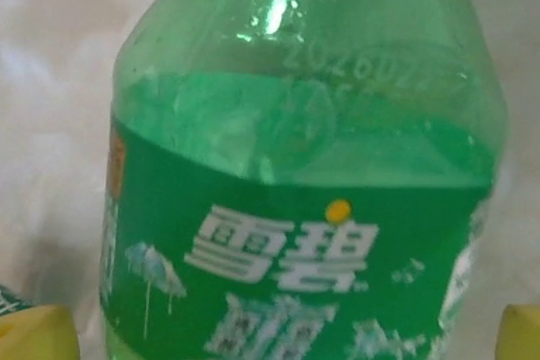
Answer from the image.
Your fingertips get to the green plastic bottle near x=298, y=245 if you move the hand 0.1 cm right, 3.2 cm up and 1.7 cm back.
